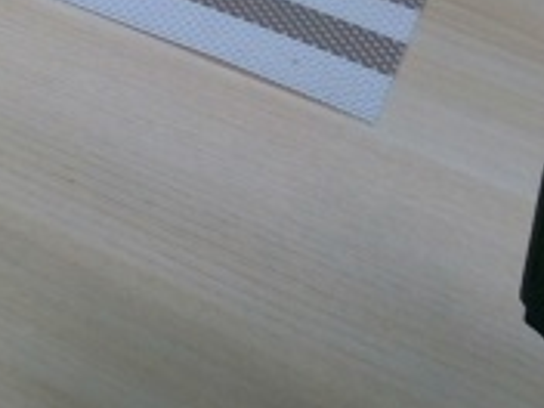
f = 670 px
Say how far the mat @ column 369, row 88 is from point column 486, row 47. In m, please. Around 0.034 m.
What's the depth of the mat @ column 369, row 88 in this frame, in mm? Depth: 167 mm.
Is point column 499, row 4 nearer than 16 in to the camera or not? yes
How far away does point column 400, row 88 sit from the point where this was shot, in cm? Its depth is about 16.9 cm.
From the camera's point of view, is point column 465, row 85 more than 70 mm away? yes
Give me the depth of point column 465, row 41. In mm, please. It's roughly 177 mm from the lens.
